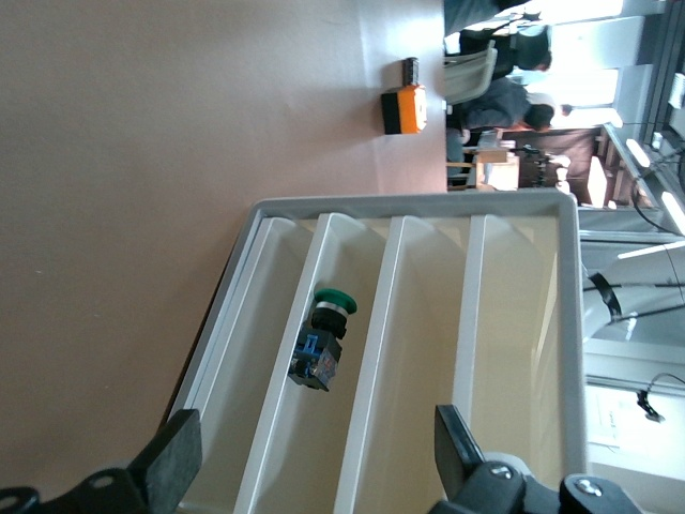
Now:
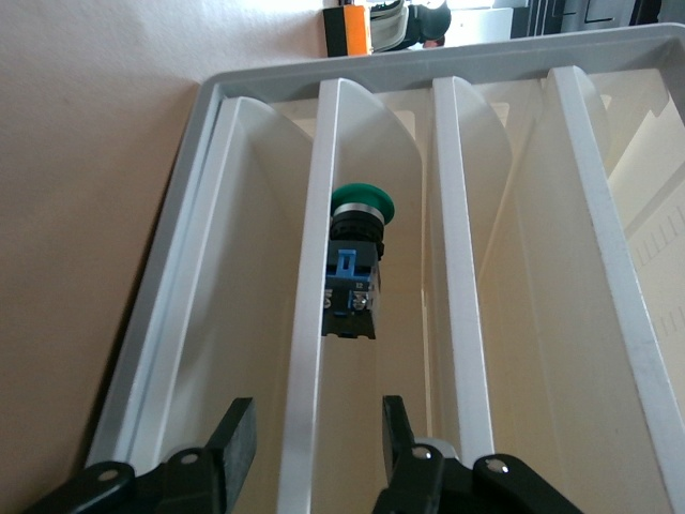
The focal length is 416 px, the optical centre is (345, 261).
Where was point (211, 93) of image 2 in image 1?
[255, 215]
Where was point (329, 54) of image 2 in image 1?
[385, 129]
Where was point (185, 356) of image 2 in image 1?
[217, 386]
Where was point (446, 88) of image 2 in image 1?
[398, 225]
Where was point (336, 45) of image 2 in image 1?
[392, 122]
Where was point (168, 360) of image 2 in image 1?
[206, 388]
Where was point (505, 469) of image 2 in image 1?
on the gripper
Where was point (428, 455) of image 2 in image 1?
on the gripper
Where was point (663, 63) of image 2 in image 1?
[556, 215]
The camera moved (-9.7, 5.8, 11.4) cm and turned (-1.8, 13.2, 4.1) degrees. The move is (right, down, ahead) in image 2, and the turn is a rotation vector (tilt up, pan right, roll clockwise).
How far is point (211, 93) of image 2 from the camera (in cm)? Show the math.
Match in image 1: (255, 215)
Lens distortion: small
Without the rotation = (255, 215) rotated by (1.8, -13.2, -4.1) degrees = (143, 208)
Parallax in y = 208 - 93 = 115 px
Pixels from centre = 208 - 261 = -53 px
Depth = (focal length · move down - pixels from centre · move ahead) / parallax = (416 · 5.8 - (-53) · 11.4) / 115 = (2412.8 - (-604.2)) / 115 = 3017 / 115 = 26.2 cm
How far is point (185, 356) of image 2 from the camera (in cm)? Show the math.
Match in image 1: (217, 386)
Lens distortion: small
Without the rotation = (217, 386) rotated by (1.8, -13.2, -4.1) degrees = (114, 397)
Parallax in x = 114 - 185 = -71 px
Pixels from centre = 114 - 345 = -231 px
Depth = (focal length · move right - pixels from centre · move ahead) / parallax = (416 · (-9.7) - (-231) · 11.4) / (-71) = (-4035.2 - (-2633.4)) / (-71) = -1401.8 / (-71) = 19.7 cm
